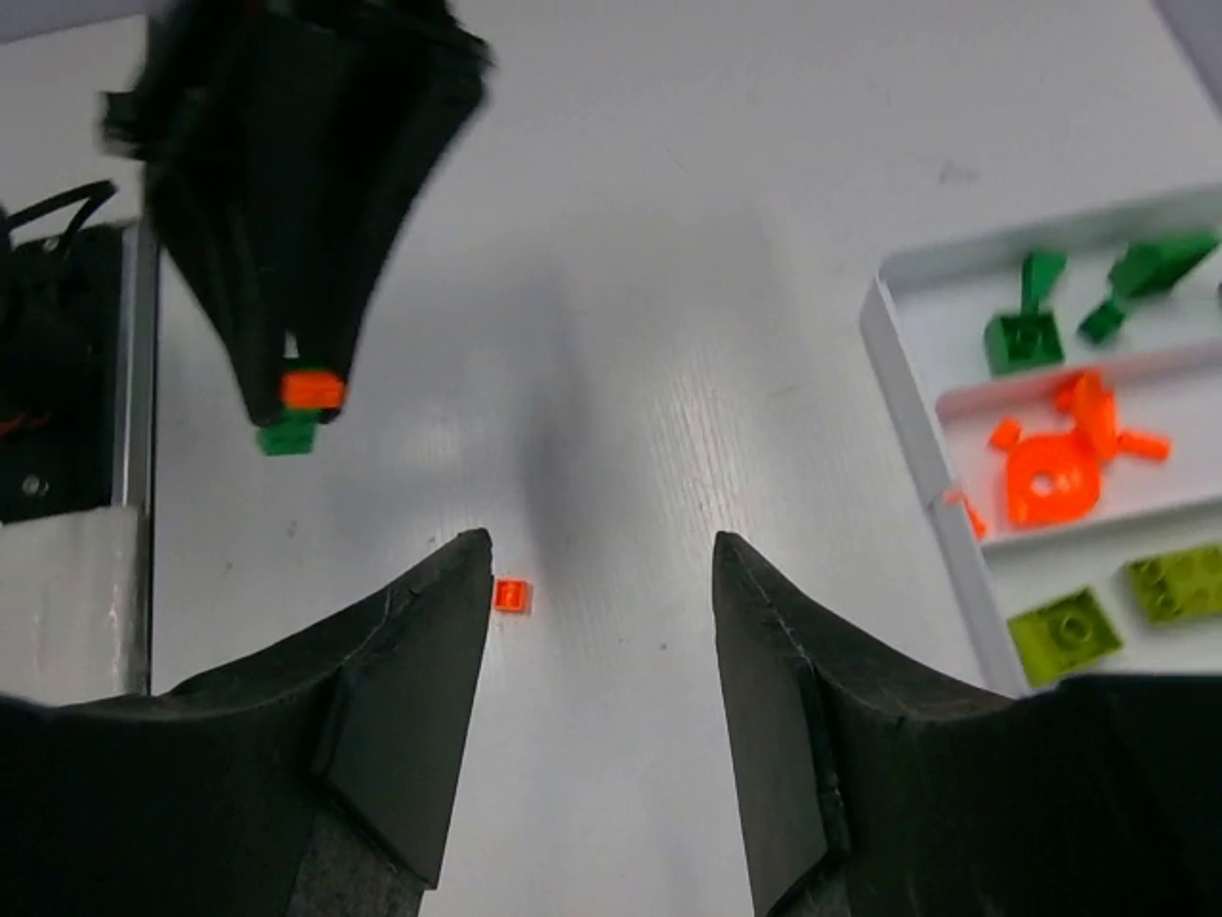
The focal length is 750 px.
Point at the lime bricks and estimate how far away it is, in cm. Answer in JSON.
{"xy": [1068, 627], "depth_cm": 35.8}
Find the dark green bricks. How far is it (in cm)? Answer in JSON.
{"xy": [1032, 335], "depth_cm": 41.0}
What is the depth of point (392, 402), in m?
0.454
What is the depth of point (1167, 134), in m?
0.471
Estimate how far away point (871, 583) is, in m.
0.394
